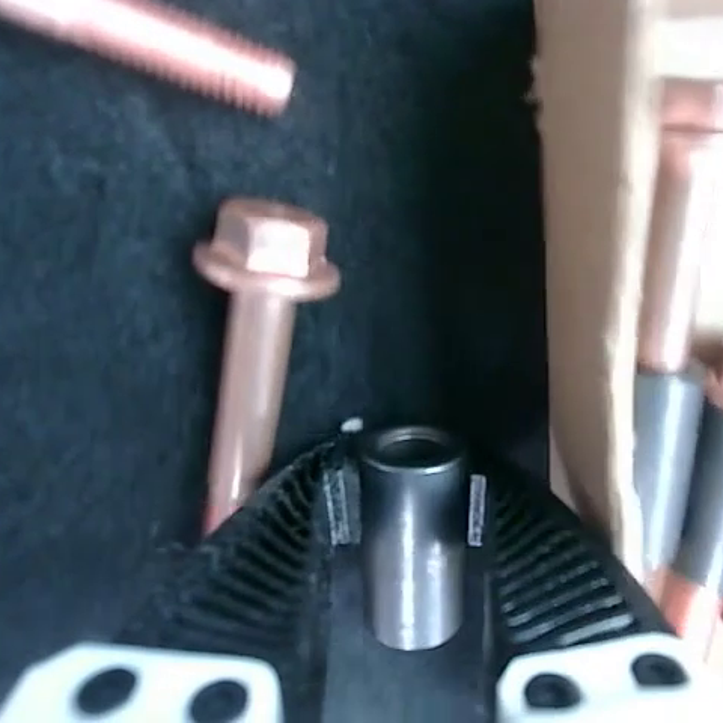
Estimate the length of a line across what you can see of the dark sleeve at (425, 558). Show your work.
Physical size ≈ 4.1 cm
Endpoints: (419, 427), (430, 648)
Size in pixels = √((430 − 419)² + (648 − 427)²) = 221 px
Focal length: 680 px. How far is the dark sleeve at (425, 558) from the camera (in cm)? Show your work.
Distance from the camera = focal length × physical size / size in pixels = 680 × 4.1 / 221 = 12.6 cm
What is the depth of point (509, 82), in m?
0.123
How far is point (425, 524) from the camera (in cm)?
11.9
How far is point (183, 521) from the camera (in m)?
0.134
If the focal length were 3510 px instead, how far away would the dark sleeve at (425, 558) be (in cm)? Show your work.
Distance from the camera = focal length × physical size / size in pixels = 3510 × 4.1 / 221 = 65.1 cm
